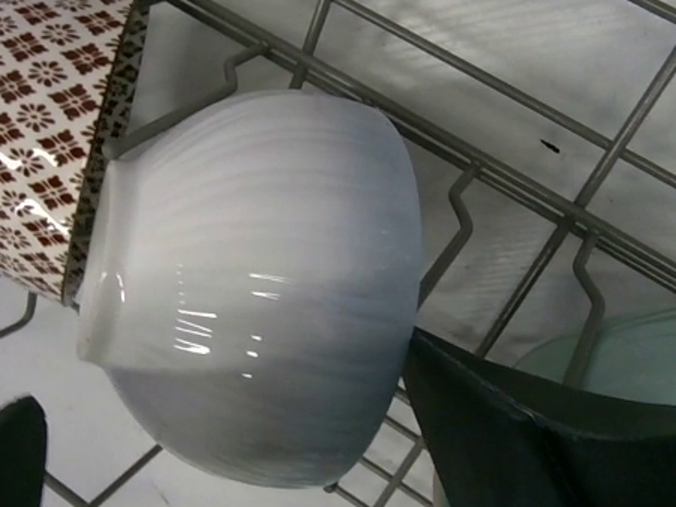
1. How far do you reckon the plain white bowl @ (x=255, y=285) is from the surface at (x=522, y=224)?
~139mm
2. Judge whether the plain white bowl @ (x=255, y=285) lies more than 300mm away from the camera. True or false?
false
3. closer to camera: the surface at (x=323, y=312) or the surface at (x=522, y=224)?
the surface at (x=323, y=312)
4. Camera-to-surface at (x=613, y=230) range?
~192mm
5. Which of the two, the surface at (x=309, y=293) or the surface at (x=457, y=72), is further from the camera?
the surface at (x=457, y=72)
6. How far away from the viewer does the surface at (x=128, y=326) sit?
~131mm
